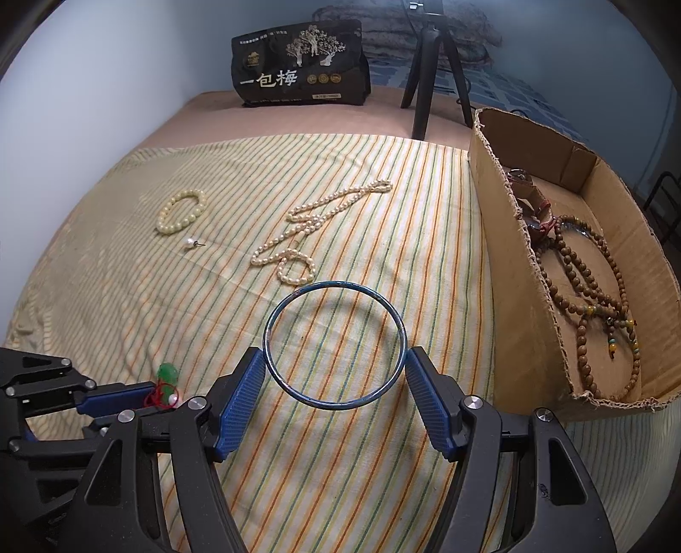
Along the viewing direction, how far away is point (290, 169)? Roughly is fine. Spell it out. twenty-four centimetres
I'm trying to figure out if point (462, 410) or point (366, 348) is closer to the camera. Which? point (462, 410)
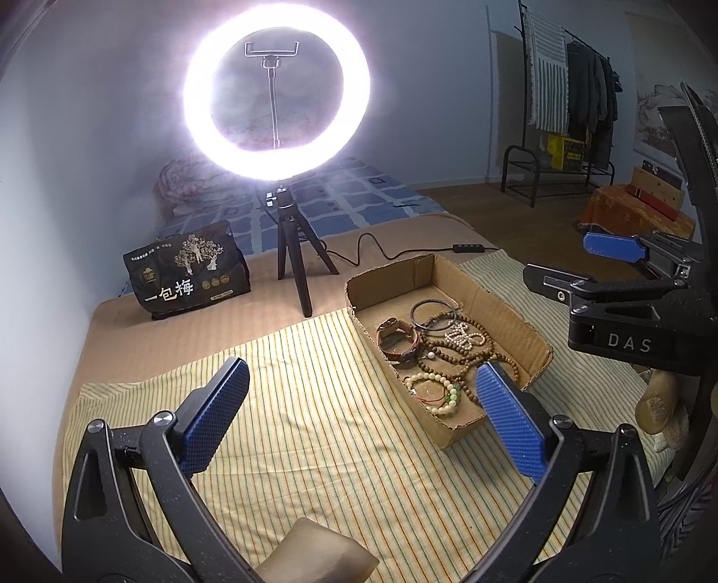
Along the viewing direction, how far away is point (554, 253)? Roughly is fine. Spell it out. one hundred thirteen centimetres
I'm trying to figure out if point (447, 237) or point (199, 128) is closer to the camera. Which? point (199, 128)
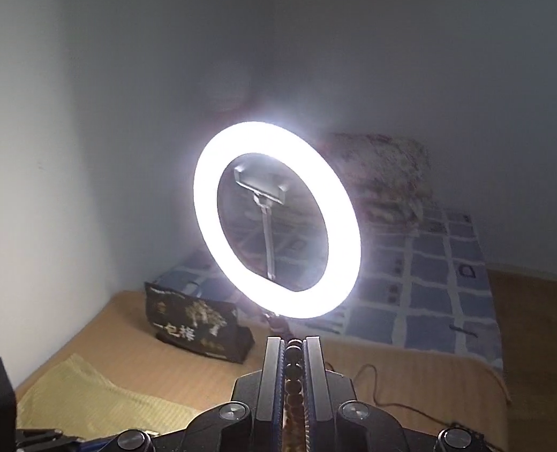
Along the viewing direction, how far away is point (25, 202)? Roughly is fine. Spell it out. fifty-seven centimetres
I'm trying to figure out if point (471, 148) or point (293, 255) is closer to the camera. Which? point (293, 255)
